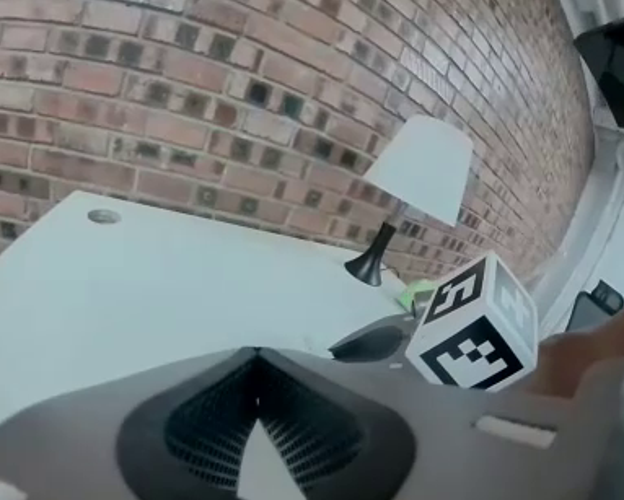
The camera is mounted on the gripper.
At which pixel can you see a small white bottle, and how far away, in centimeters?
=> Not in frame.
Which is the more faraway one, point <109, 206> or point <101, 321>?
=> Point <109, 206>.
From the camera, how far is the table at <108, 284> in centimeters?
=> 22.3 centimeters.
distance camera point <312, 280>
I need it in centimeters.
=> 46.3 centimeters.
